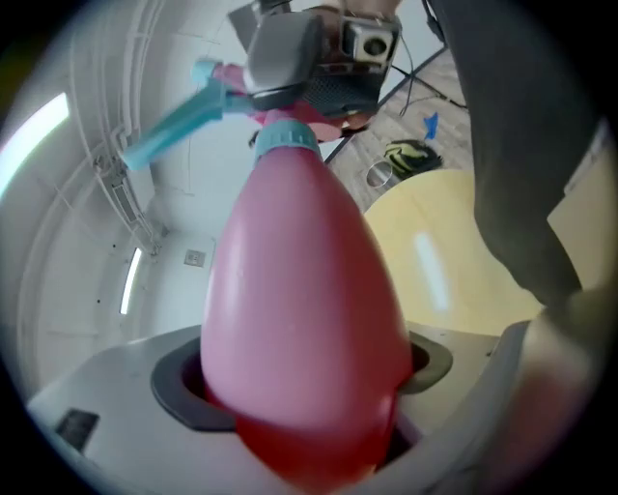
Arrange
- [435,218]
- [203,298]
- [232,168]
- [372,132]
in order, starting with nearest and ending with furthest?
[435,218] < [372,132] < [232,168] < [203,298]

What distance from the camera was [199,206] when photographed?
3.228 metres

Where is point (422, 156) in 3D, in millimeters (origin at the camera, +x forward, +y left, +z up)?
(894, -926, 737)

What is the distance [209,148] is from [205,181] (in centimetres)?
81.5

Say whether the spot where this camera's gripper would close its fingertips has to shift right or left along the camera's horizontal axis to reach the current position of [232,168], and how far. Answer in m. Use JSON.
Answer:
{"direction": "left", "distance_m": 1.536}

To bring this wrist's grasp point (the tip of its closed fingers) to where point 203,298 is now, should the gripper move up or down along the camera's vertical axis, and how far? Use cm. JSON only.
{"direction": "down", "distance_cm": 153.0}

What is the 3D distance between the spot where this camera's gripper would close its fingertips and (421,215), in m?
0.502

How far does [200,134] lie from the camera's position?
5.890 feet

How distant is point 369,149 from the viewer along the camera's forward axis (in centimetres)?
178.9

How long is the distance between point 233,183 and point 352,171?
2.471 metres

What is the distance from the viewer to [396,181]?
114.5 cm

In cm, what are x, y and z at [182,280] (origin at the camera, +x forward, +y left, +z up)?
(357.4, 386.8, -105.1)

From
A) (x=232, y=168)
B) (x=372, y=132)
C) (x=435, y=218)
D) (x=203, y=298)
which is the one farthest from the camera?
(x=203, y=298)

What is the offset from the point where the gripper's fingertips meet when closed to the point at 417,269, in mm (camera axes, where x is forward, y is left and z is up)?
(283, -334, -18)

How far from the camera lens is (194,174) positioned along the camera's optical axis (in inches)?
95.88

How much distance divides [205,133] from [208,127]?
143 millimetres

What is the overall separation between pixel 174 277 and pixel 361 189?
5344 millimetres

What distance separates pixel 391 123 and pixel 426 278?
7.379 feet

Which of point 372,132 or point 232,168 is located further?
point 232,168

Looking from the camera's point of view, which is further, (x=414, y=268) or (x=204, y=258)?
(x=204, y=258)

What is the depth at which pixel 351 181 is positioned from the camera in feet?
6.389

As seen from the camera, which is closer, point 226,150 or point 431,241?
point 431,241

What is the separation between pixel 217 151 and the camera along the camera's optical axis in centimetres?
214.6

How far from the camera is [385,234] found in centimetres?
50.9

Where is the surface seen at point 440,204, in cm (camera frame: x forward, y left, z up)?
(36.2, -42.2, 13.5)

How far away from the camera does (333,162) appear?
97.30 inches

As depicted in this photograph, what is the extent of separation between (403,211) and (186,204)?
450.6 centimetres
